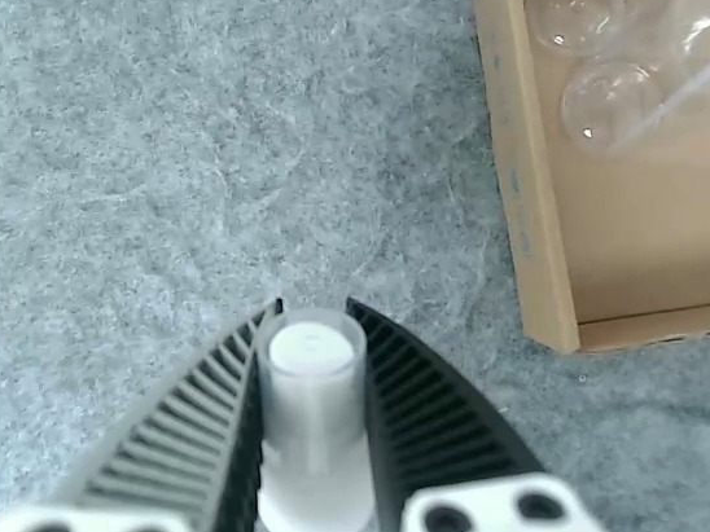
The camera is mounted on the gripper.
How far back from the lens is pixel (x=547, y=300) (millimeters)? Depth: 214 millimeters.
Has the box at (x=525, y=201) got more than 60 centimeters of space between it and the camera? No.
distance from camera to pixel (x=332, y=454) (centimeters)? It's about 11.8 centimeters away.
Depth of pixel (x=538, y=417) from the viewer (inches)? Somewhere near 10.0 inches.
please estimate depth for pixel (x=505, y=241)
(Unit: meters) 0.264 meters, roughly.
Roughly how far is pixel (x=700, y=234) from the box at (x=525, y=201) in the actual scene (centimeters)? Estimated: 9.0 centimeters.
